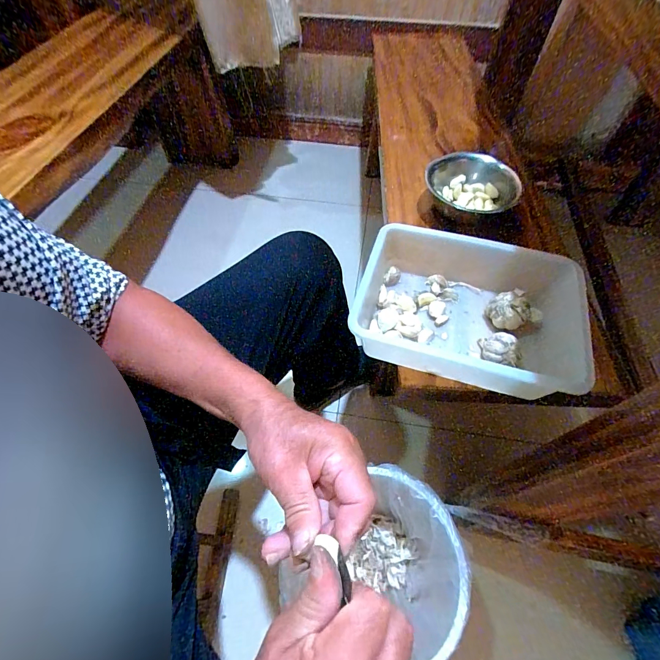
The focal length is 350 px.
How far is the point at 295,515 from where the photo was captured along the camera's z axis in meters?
0.22

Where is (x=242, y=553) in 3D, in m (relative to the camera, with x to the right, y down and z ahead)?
(-0.171, 0.435, 0.682)

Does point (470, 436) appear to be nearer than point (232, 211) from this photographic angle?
Yes

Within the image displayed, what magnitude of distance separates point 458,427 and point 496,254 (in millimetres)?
453

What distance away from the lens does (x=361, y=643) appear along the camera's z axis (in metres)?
0.17

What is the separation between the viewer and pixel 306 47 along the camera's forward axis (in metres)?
1.31

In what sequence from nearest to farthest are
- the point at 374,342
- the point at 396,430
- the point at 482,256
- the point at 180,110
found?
the point at 374,342, the point at 482,256, the point at 396,430, the point at 180,110

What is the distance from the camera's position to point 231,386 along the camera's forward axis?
11.36 inches

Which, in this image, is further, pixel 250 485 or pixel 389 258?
pixel 250 485

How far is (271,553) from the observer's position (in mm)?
230

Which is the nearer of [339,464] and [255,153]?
[339,464]

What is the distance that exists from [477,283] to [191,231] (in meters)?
1.17

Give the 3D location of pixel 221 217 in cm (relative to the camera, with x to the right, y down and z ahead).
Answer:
(-41.3, -42.9, 133.6)

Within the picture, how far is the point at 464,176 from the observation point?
65.4 cm

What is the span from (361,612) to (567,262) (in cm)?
45.7

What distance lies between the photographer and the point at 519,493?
2.378 ft

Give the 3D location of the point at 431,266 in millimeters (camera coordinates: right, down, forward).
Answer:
(153, -96, 526)

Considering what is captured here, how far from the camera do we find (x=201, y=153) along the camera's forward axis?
142.6 cm

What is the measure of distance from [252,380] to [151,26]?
0.93 meters

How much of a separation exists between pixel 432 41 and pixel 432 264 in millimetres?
1048

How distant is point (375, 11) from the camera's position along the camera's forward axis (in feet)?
4.22

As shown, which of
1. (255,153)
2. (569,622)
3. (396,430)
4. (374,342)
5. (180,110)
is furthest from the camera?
(255,153)

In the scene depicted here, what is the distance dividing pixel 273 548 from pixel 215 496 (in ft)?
1.82
